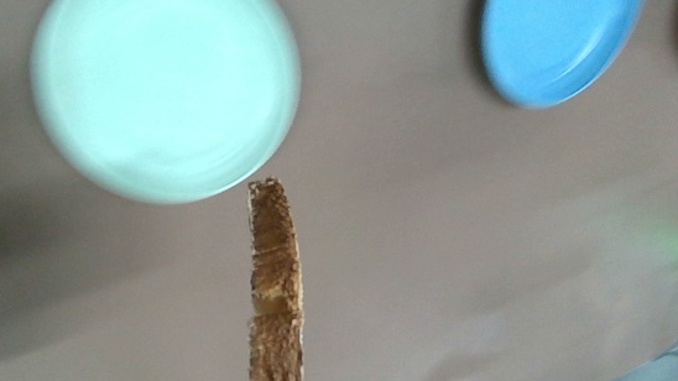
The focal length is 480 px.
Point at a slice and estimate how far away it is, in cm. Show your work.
Location: (275, 304)
Edge pixels: (254, 309), (302, 309)
Span in pixels = 302 − 254 = 48 px
True span ≈ 1.4 cm
Distance from the camera = focal length × true span / span in pixels = 480 × 1.4 / 48 = 14.0 cm
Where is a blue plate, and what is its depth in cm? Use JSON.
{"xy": [566, 12], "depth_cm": 50.8}
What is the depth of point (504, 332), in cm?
75.1
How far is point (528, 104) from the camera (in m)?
0.525
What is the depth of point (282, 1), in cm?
41.3
